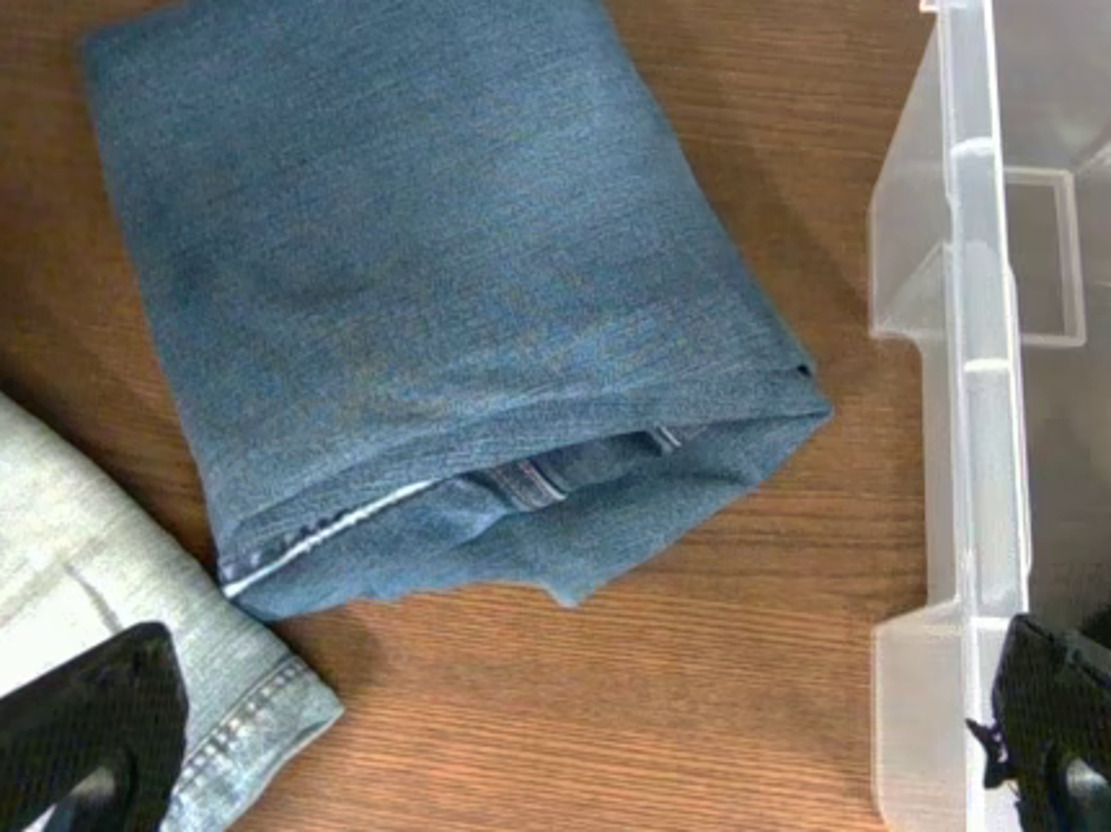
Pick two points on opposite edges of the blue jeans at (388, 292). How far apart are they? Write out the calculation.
Real span ≈ 18.3 cm
Opposite edges: (169, 380), (688, 173)
Apparent span = √((688 - 169)² + (380 - 173)²) = 559 px
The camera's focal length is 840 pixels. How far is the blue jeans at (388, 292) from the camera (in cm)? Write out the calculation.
Depth = focal length × real span / apparent span = 840 × 18.3 / 559 = 27.5 cm
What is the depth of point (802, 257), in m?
0.33
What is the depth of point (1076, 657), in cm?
8.1
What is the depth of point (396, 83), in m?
0.29
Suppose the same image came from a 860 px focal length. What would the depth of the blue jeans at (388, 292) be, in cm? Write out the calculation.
Depth = focal length × real span / apparent span = 860 × 18.3 / 559 = 28.2 cm
